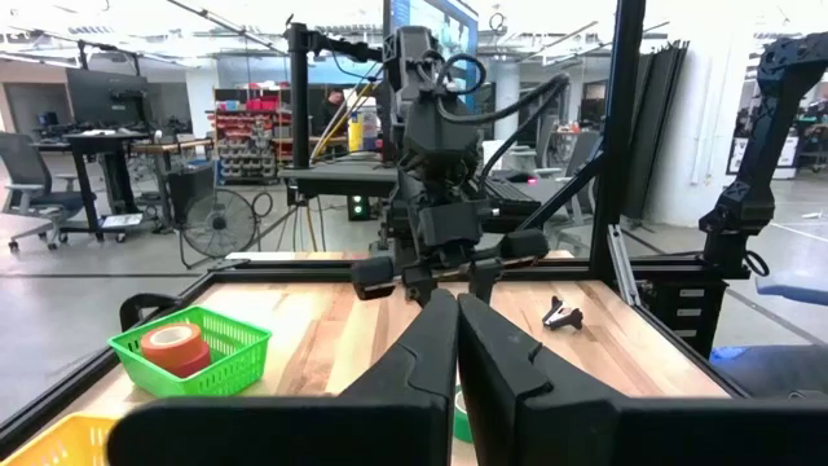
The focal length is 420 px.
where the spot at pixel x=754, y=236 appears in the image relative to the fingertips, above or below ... Above
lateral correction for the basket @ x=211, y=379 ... Left
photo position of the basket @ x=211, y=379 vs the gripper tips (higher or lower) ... Lower
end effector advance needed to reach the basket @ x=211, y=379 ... 0.255 m
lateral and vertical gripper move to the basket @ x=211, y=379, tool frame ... Left 0.223 m, down 0.229 m
